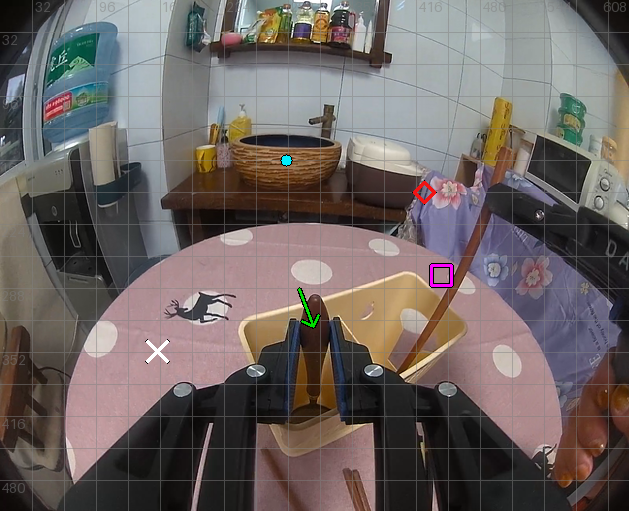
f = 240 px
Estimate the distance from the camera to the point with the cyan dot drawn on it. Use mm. around 636mm
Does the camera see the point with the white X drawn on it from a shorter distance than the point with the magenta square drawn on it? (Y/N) Y
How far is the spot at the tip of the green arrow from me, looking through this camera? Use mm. around 113mm
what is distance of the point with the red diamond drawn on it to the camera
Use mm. around 729mm
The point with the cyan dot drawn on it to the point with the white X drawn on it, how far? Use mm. around 574mm
